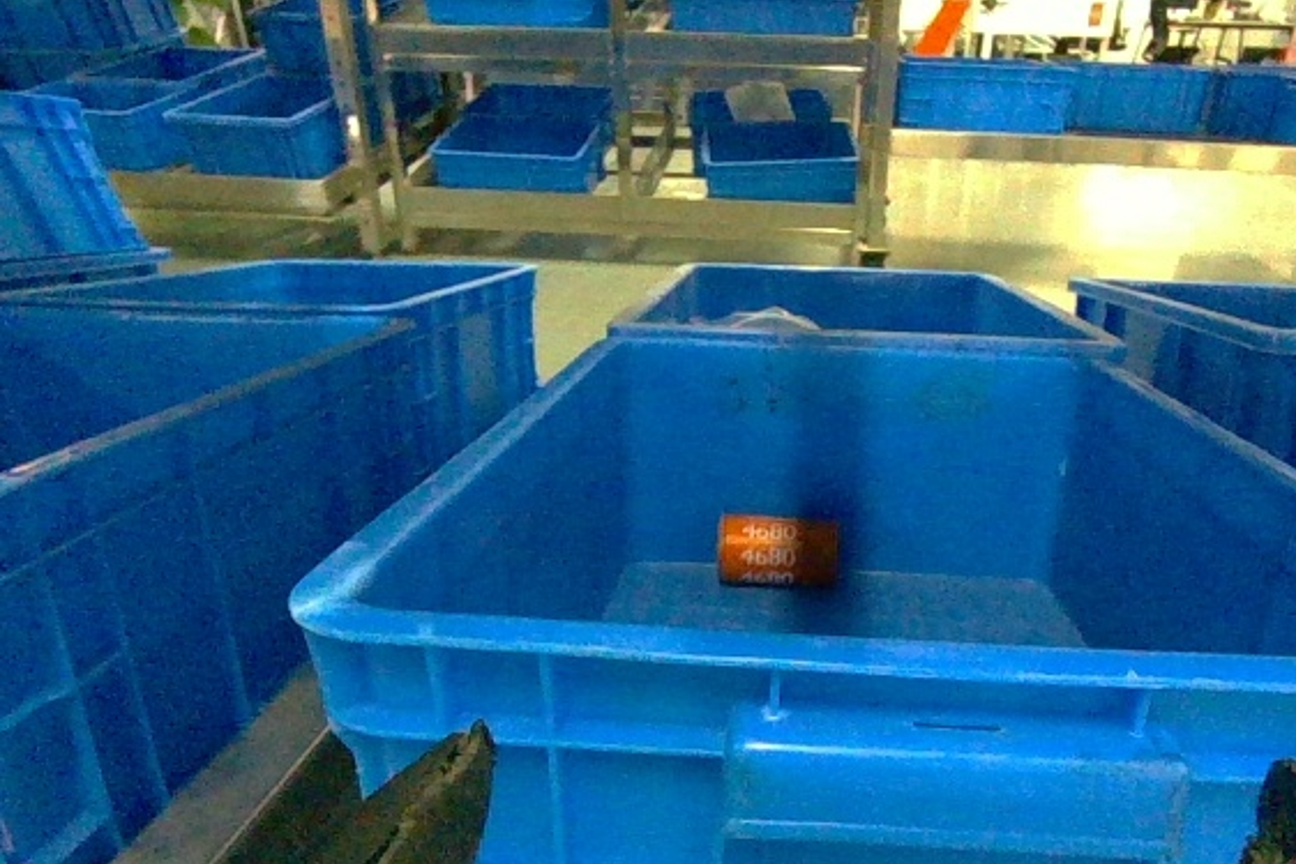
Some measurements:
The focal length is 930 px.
A ruler laid along the small orange label at (x=762, y=549) would read about 78 mm.
The width of the small orange label at (x=762, y=549) is 44 mm.
In camera coordinates, the small orange label at (x=762, y=549) has a depth of 603 mm.
The range from the camera to the crate at (x=1098, y=611) is 535 mm.
